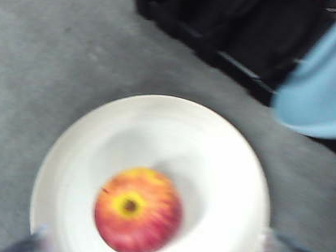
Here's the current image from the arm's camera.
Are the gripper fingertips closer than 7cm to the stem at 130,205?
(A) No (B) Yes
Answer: A
